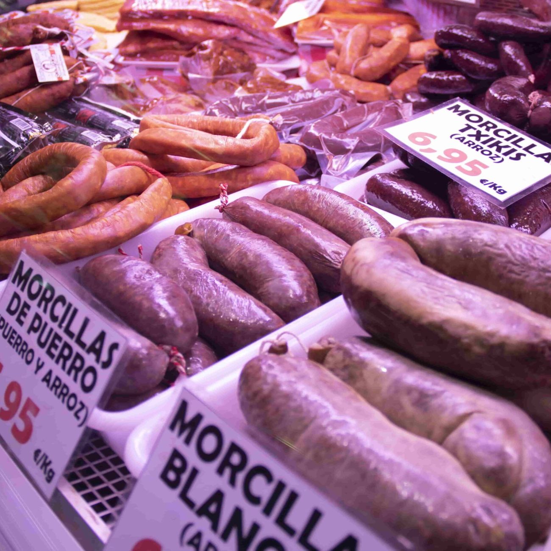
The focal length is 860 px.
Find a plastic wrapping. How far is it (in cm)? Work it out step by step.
Position in the image: (351, 137)
Opposite edges: (315, 154), (410, 107)
Apparent size = sqrt((410 - 315)^2 + (154 - 107)^2) = 106 px
Physical size ≈ 15.5 cm
Distance from the camera = focal length * physical size / apparent size = 860 * 15.5 / 106 = 125.8 cm
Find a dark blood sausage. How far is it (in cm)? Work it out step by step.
Position in the image: (214, 297)
Opposite edges: (161, 242), (255, 340)
Apparent size = sqrt((255 - 161)^2 + (340 - 242)^2) = 136 px
Physical size ≈ 13.8 cm
Distance from the camera = focal length * physical size / apparent size = 860 * 13.8 / 136 = 87.3 cm
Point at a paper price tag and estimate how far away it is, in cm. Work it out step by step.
Position in the image: (49, 62)
Opposite edges: (37, 44), (60, 80)
Apparent size = sqrt((60 - 37)^2 + (80 - 44)^2) = 43 px
Physical size ≈ 7.0 cm
Distance from the camera = focal length * physical size / apparent size = 860 * 7.0 / 43 = 140.0 cm
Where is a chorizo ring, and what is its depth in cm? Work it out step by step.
Position in the image: (207, 139)
Opposite edges: (139, 133), (279, 144)
Apparent size = sqrt((279 - 139)^2 + (144 - 133)^2) = 140 px
Physical size ≈ 17.9 cm
Distance from the camera = focal length * physical size / apparent size = 860 * 17.9 / 140 = 110.0 cm
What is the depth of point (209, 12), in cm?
163.0
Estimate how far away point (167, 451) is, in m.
0.660
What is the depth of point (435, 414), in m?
0.672
